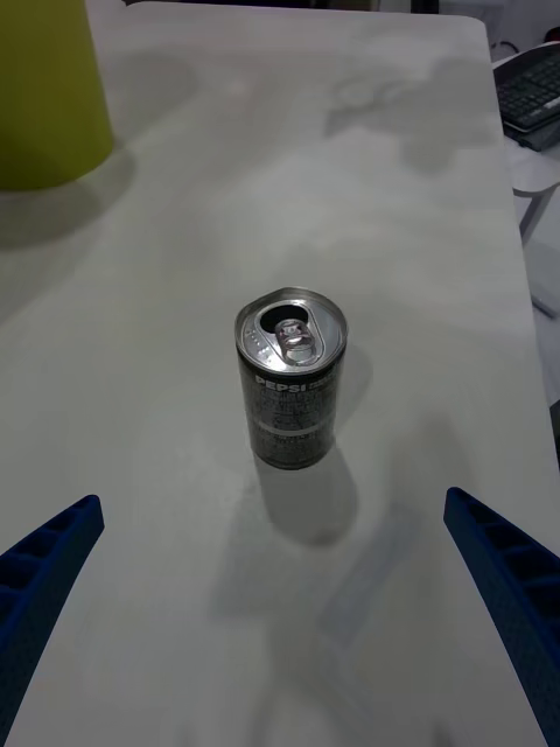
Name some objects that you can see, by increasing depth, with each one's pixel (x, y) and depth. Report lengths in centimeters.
1. yellow-green container: [55, 128], 43.2 cm
2. black keyboard: [527, 84], 89.0 cm

